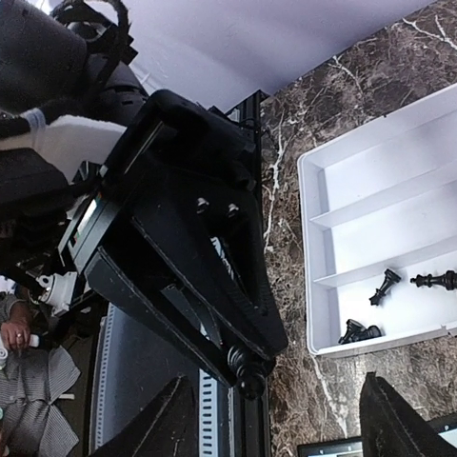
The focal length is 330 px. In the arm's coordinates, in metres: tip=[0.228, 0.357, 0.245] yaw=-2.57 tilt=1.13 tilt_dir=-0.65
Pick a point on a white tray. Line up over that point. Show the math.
White tray: pixel (435, 188)
Spot straight below the gripper: (428, 395)
Error right in the picture ≈ 0.054 m
Error up in the picture ≈ 0.213 m
Picture right, in the arm's axes = (cos(yaw), sin(yaw)) = (cos(-2.57), sin(-2.57)) = (-0.841, -0.541)
Picture up, in the arm's axes = (-sin(yaw), cos(yaw)) = (0.541, -0.841)
Move = error right × picture right + error up × picture up = 0.054 × (-0.841, -0.541) + 0.213 × (0.541, -0.841) = (0.070, -0.208) m
New position = tip + move = (0.228, 0.357) + (0.070, -0.208) = (0.298, 0.149) m
Distance to move = √(0.070² + (-0.208)²) = 0.219 m
Lined up already (within 0.02 m)? 0.219 ≥ 0.02, so no
